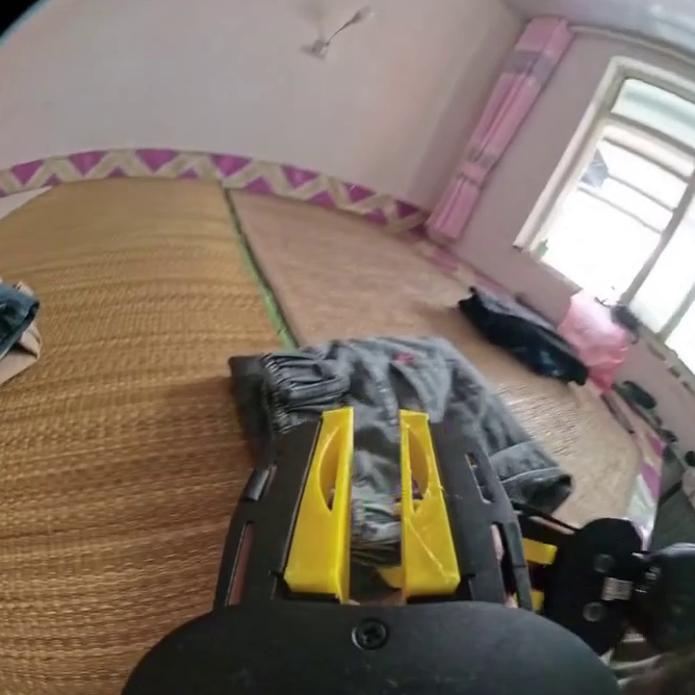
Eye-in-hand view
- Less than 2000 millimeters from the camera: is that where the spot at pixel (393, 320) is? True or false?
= True
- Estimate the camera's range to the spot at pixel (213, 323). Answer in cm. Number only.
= 46.0
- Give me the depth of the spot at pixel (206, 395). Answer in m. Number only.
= 0.330
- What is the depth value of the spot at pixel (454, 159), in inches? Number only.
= 85.0
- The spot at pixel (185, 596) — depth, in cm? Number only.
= 15.1
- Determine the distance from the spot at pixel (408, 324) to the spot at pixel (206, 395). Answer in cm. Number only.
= 54.6
